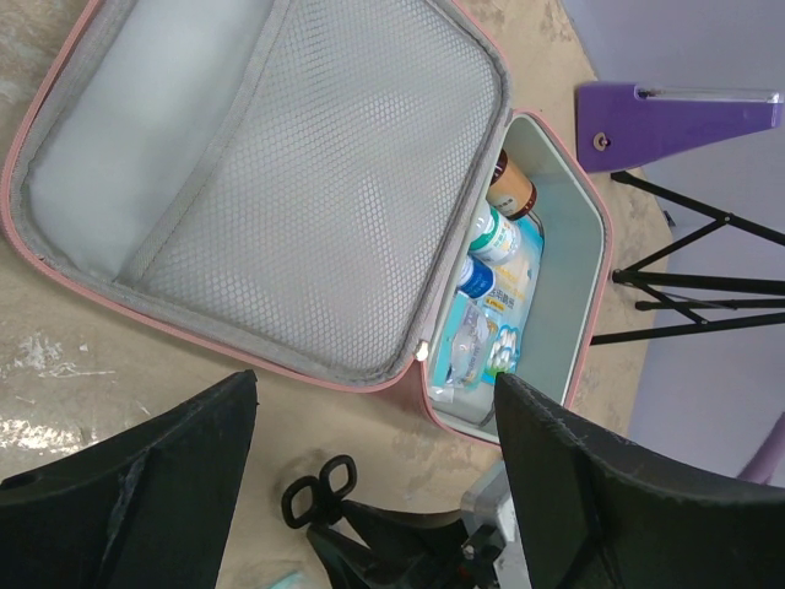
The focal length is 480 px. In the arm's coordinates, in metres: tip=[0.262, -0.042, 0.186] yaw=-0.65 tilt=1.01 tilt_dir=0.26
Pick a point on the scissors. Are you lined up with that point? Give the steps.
Scissors: at (323, 509)
Where the gripper would land if lowered vertically: (200, 326)
Error right in the picture ≈ 0.092 m
Error up in the picture ≈ -0.145 m
Picture right, in the arm's axes = (cos(yaw), sin(yaw)) = (cos(-0.65), sin(-0.65)) = (0.796, -0.605)
Picture up, in the arm's axes = (-sin(yaw), cos(yaw)) = (0.605, 0.796)
Move = error right · picture right + error up · picture up = 0.092 · (0.796, -0.605) + (-0.145) · (0.605, 0.796) = (-0.014, -0.171) m
New position = tip + move = (0.262, -0.042) + (-0.014, -0.171) = (0.248, -0.213) m
Distance to move = √((-0.014)² + (-0.171)²) = 0.172 m
Lined up (within 0.02 m)? 0.172 ≥ 0.02, so no
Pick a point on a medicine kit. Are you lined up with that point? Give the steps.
Medicine kit: at (254, 177)
Where the gripper would land if lowered vertically: (200, 326)
Error right in the picture ≈ 0.030 m
Error up in the picture ≈ 0.075 m
Picture right, in the arm's axes = (cos(yaw), sin(yaw)) = (cos(-0.65), sin(-0.65)) = (0.796, -0.605)
Picture up, in the arm's axes = (-sin(yaw), cos(yaw)) = (0.605, 0.796)
Move = error right · picture right + error up · picture up = 0.030 · (0.796, -0.605) + 0.075 · (0.605, 0.796) = (0.069, 0.042) m
New position = tip + move = (0.262, -0.042) + (0.069, 0.042) = (0.331, 0.000) m
Distance to move = √(0.069² + 0.042²) = 0.081 m
Lined up (within 0.02 m)? 0.081 ≥ 0.02, so no
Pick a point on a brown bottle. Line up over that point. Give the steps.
Brown bottle: at (510, 193)
Where the gripper would land if lowered vertically: (200, 326)
Error right in the picture ≈ 0.277 m
Error up in the picture ≈ 0.087 m
Picture right, in the arm's axes = (cos(yaw), sin(yaw)) = (cos(-0.65), sin(-0.65)) = (0.796, -0.605)
Picture up, in the arm's axes = (-sin(yaw), cos(yaw)) = (0.605, 0.796)
Move = error right · picture right + error up · picture up = 0.277 · (0.796, -0.605) + 0.087 · (0.605, 0.796) = (0.273, -0.098) m
New position = tip + move = (0.262, -0.042) + (0.273, -0.098) = (0.535, -0.140) m
Distance to move = √(0.273² + (-0.098)²) = 0.290 m
Lined up before moving (within 0.02 m)? 0.290 ≥ 0.02, so no
